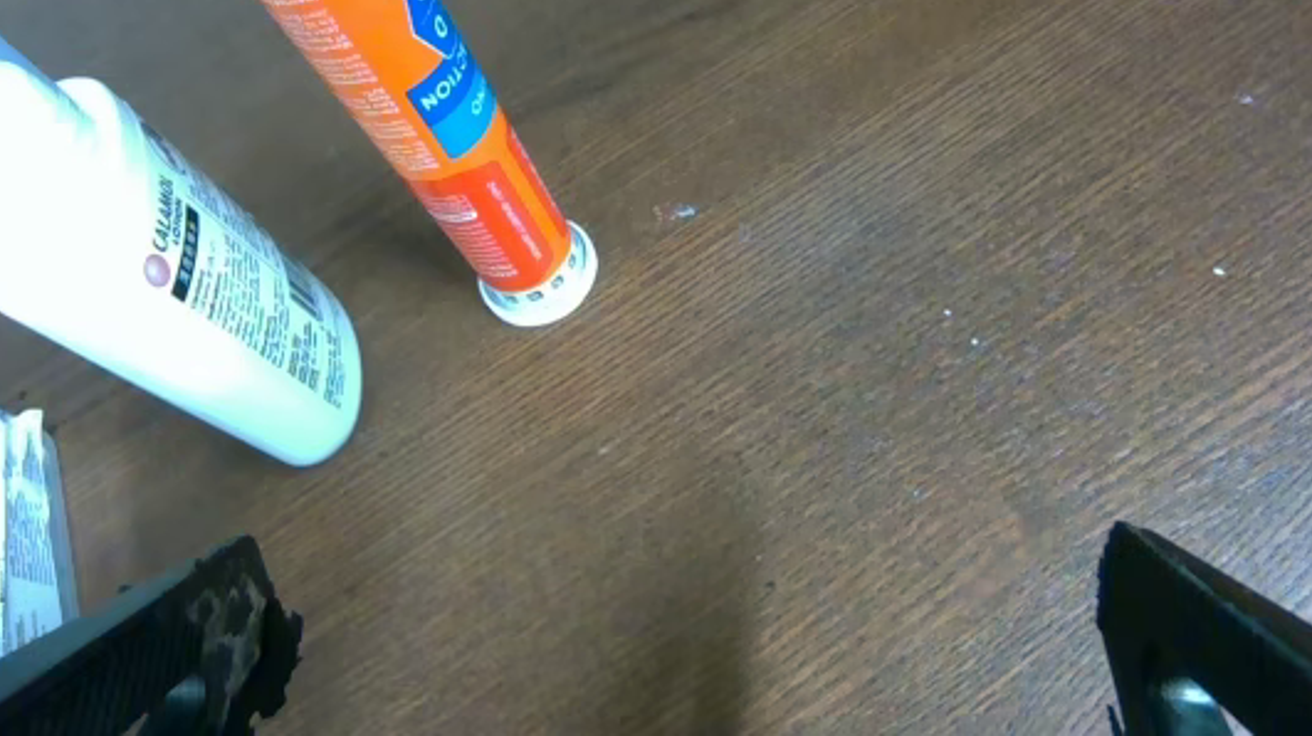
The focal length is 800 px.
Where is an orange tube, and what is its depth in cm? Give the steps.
Pixel: (386, 58)
Edge pixels: (338, 95), (448, 11)
Span in the image = √((448 − 338)² + (95 − 11)²) = 138 px
True span ≈ 2.7 cm
Distance from the camera = focal length × true span / span in the image = 800 × 2.7 / 138 = 15.7 cm
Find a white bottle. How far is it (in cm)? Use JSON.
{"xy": [142, 253], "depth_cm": 15.3}
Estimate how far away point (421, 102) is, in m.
0.157
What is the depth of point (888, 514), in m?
0.180
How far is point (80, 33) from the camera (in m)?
0.360
